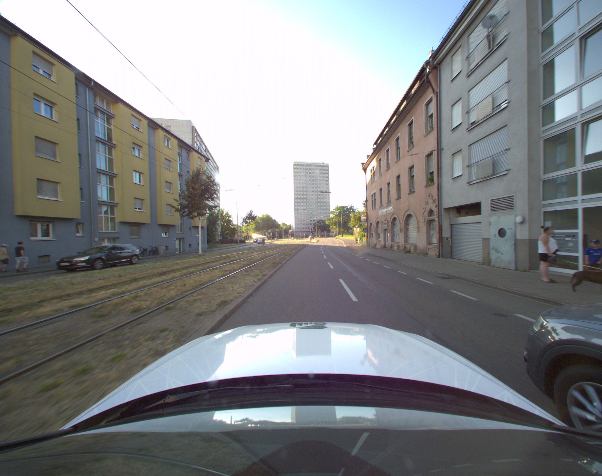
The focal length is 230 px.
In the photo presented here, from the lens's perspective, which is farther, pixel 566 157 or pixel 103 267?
pixel 103 267

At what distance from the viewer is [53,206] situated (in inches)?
622

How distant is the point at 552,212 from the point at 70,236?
28989mm

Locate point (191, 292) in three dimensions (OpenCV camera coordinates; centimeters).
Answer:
(-298, 144, 589)

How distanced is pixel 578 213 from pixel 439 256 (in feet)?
23.1

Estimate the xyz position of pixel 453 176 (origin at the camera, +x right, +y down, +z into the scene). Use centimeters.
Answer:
(847, -341, 1289)

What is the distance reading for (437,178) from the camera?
47.2 feet

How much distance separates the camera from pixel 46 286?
717 cm

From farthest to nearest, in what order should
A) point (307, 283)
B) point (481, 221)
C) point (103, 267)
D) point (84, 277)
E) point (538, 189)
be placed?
point (103, 267), point (481, 221), point (84, 277), point (538, 189), point (307, 283)

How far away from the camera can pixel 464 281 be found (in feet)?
25.9

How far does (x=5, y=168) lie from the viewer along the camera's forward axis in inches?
547

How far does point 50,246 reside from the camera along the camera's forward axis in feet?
52.8

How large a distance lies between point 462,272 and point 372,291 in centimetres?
499

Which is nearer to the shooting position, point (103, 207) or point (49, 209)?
point (49, 209)

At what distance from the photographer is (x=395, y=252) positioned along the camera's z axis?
67.9 feet

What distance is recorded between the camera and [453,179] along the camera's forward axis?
12.8 m

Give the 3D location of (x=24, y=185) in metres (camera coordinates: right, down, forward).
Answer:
(-17.80, -3.21, 14.29)

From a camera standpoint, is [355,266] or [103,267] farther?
[103,267]

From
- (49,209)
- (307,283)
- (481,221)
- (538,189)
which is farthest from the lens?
(49,209)

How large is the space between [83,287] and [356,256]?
16745 mm

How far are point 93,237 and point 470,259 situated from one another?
27941mm

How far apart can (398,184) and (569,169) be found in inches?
564

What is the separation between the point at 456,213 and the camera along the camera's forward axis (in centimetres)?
1373
